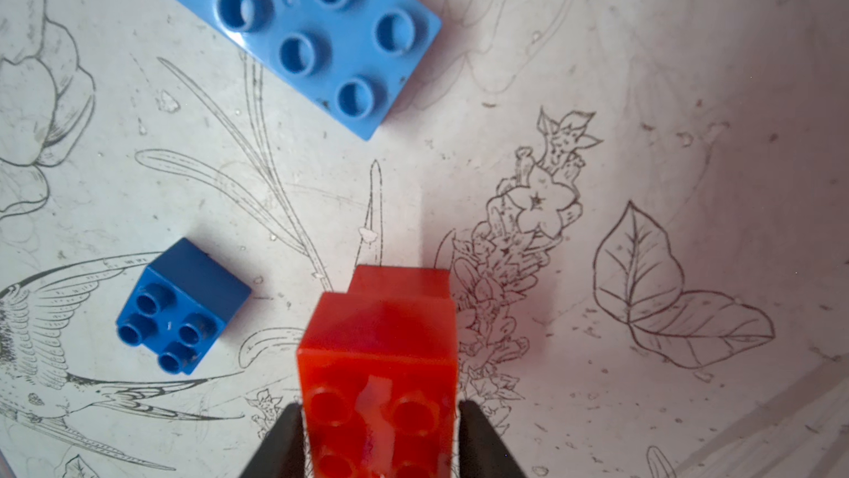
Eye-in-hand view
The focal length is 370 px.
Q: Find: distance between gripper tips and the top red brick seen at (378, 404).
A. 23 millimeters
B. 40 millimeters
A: A
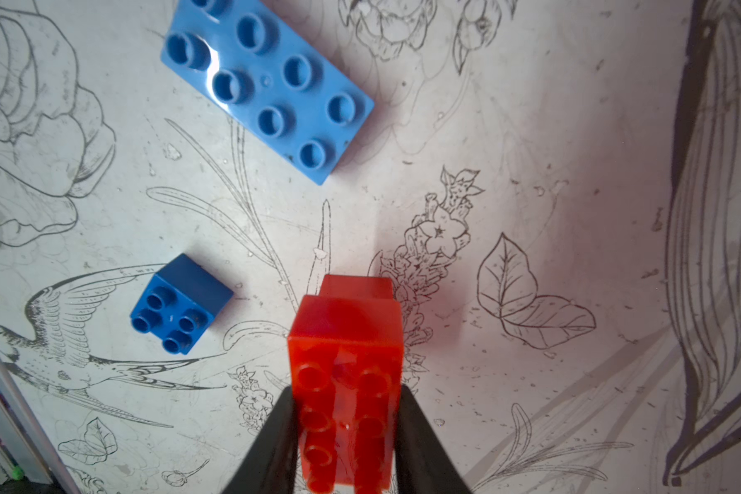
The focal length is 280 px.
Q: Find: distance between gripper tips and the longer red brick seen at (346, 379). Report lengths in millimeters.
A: 22 millimeters
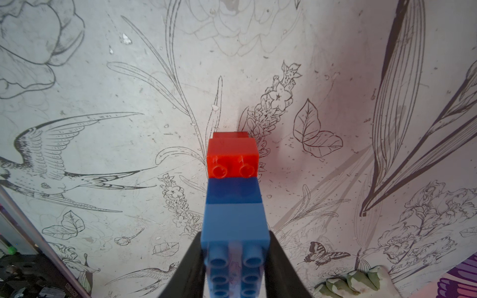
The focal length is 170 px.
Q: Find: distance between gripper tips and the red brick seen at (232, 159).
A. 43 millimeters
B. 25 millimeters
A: A
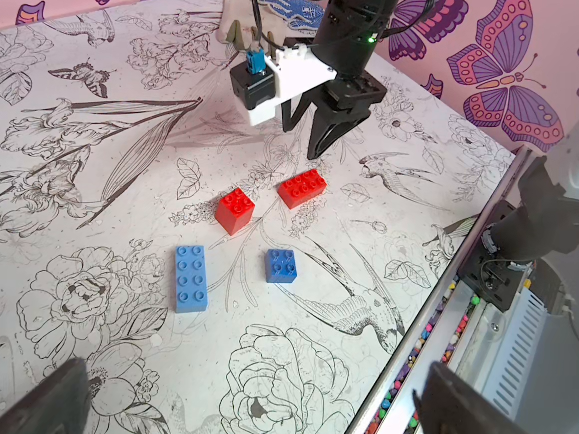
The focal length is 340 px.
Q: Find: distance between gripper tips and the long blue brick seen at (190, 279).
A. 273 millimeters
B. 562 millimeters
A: A
